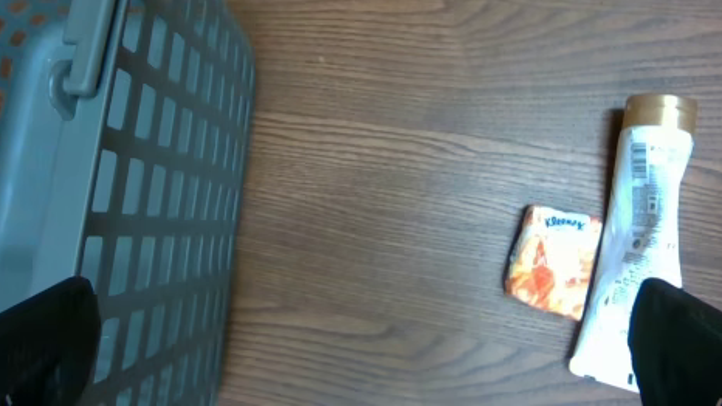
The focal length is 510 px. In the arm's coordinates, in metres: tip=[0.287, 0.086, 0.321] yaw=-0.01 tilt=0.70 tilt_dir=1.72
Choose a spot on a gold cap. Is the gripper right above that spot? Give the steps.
Gold cap: pixel (666, 110)
Going straight down, the gripper lands at: (410, 264)
Offset right in the picture ~ 0.187 m
Offset up in the picture ~ 0.108 m
Picture right, in the arm's axes = (cos(yaw), sin(yaw)) = (cos(-0.01), sin(-0.01)) = (1.000, -0.010)
Picture up, in the arm's axes = (-sin(yaw), cos(yaw)) = (0.010, 1.000)
Move = offset right * picture right + offset up * picture up = 0.187 * (1.000, -0.010) + 0.108 * (0.010, 1.000) = (0.188, 0.106) m
New position = tip + move = (0.287, 0.086) + (0.188, 0.106) = (0.475, 0.192) m
Length of the move = sqrt(0.188**2 + 0.106**2) = 0.216 m
Lined up (within 0.02 m)? 0.216 >= 0.02, so no
